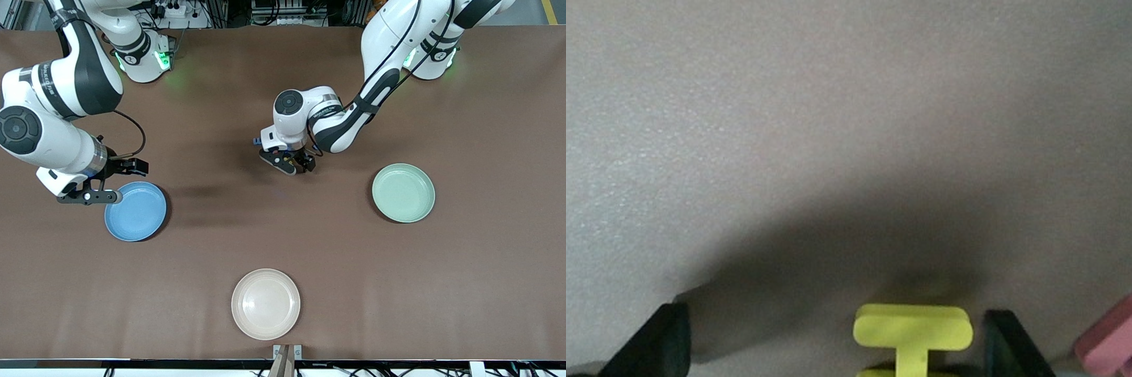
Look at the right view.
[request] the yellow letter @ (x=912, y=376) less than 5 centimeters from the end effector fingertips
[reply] yes
